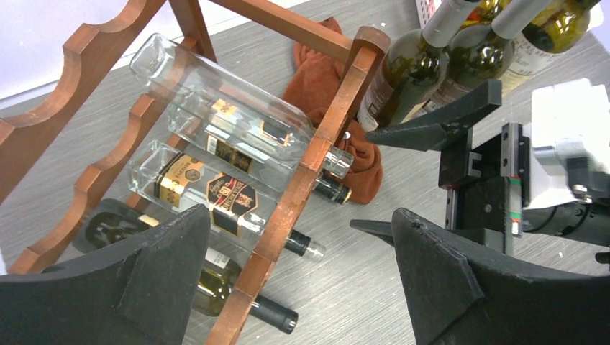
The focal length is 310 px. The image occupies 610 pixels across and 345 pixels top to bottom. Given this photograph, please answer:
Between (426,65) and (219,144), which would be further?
(219,144)

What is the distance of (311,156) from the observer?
0.23 metres

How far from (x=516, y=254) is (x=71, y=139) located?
725 millimetres

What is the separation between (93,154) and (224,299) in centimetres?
30.9

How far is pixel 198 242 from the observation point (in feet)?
0.44

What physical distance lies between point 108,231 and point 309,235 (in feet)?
0.87

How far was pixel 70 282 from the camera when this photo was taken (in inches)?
2.44

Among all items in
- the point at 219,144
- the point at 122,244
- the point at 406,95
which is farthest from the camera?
the point at 219,144

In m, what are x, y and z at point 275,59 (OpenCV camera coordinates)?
(-0.051, -0.204, 0.550)

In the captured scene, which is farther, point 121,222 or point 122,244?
point 121,222

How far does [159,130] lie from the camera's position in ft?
1.64

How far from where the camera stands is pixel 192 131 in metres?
0.44

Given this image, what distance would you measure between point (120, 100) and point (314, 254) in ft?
1.31

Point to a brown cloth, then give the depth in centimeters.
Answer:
(316,75), 49.4 centimeters

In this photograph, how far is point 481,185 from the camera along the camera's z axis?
0.23 m

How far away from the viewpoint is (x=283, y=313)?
1.319ft

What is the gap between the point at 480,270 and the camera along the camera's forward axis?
7.3cm

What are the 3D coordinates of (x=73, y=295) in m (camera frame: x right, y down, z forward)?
(-0.047, 0.025, 0.062)
